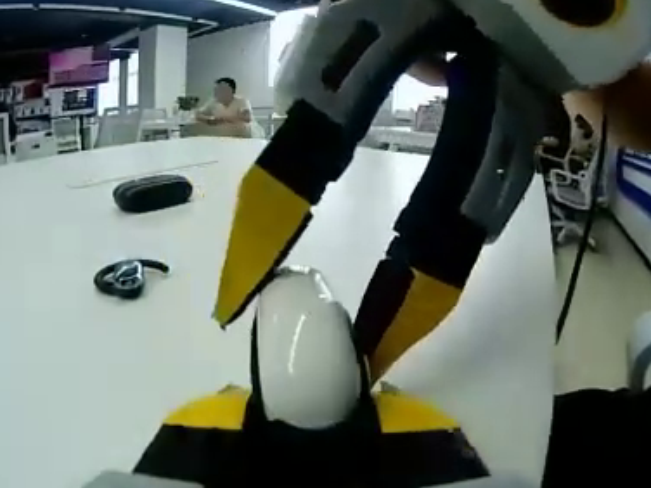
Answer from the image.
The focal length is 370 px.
Give the 3D distance separating the surface at (225, 120) and the surface at (58, 198).
A) 8690 mm
B) 4334 mm
C) 3061 mm
D) 6137 mm
Answer:
C) 3061 mm
Give the 3D distance separating the surface at (494, 106) and the surface at (49, 468).
A) 96 mm
B) 189 mm
Answer:
B) 189 mm
Give the 3D distance separating the surface at (400, 300) and the surface at (397, 187).
A) 272 mm
B) 577 mm
C) 396 mm
Answer:
C) 396 mm
For this image, determine the depth of the surface at (397, 187).
A) 250 mm
B) 489 mm
Answer:
B) 489 mm
Which of these two is further from the camera: the surface at (319, 111), the surface at (225, 120)?
A) the surface at (319, 111)
B) the surface at (225, 120)
Answer:
B) the surface at (225, 120)
